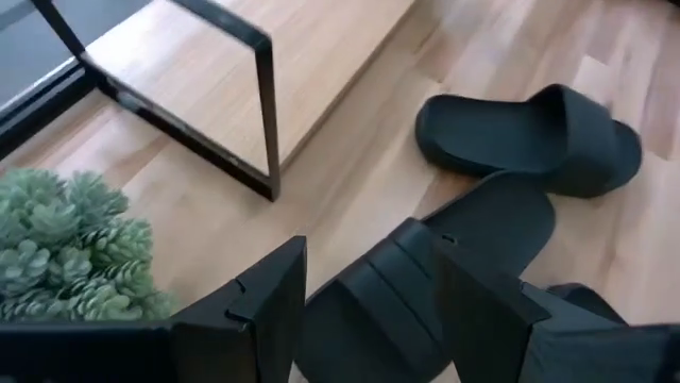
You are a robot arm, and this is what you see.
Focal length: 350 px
By how much does the camera's distance to the spot at (x=418, y=282) exceed its distance to the small green plant at (x=64, y=245)?
A) 0.156 m
B) 0.077 m
B
Could you tell me how far apart the small green plant at (x=64, y=245) and the spot at (x=531, y=350) really are?
A) 0.591 m
B) 0.205 m
C) 0.348 m
B
For this image, determine the depth of the spot at (x=531, y=350).
A) 0.084 m
B) 0.056 m
B
How far off is the spot at (x=576, y=310) from whoever took this picture?
A) 0.062 m
B) 0.089 m
C) 0.043 m
A
What's the camera's distance to the spot at (x=245, y=247)?
A) 0.309 m
B) 0.564 m
A
Seen from the camera, which is farther off, the spot at (x=274, y=200) or the spot at (x=79, y=233)?
A) the spot at (x=274, y=200)
B) the spot at (x=79, y=233)
A
Depth estimate for the spot at (x=117, y=44), please.
A) 0.313 m
B) 1.930 m
C) 0.575 m
D) 1.053 m
A
